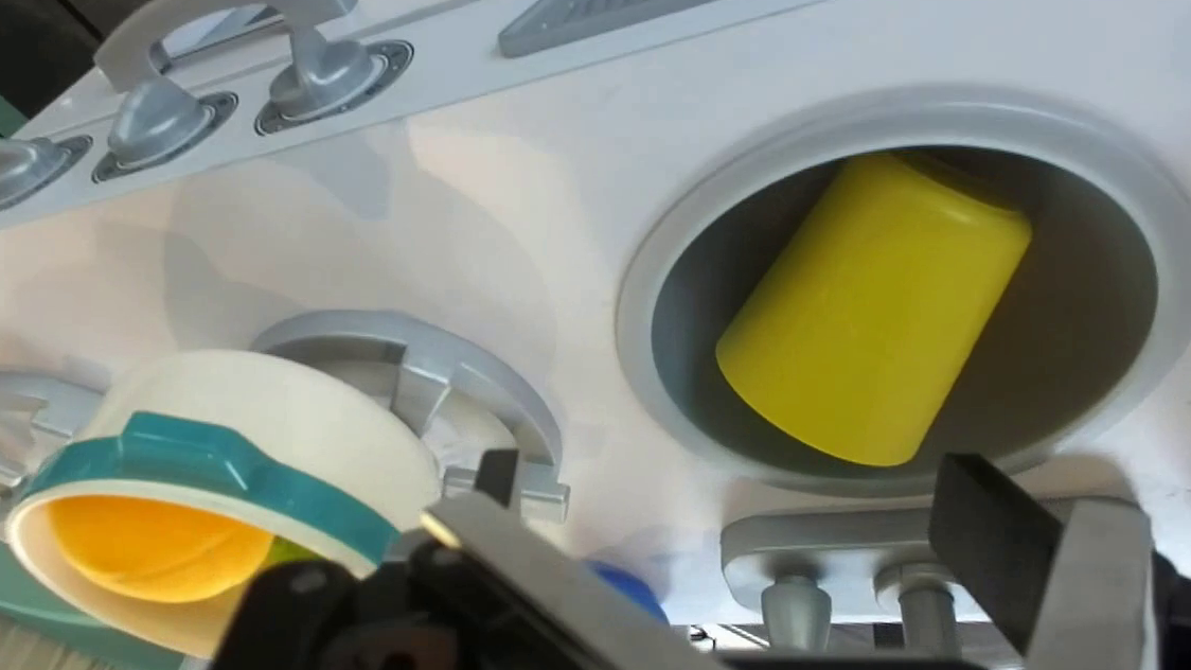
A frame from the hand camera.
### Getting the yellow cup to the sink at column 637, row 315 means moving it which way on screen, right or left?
Left

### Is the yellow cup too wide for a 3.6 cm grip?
Yes

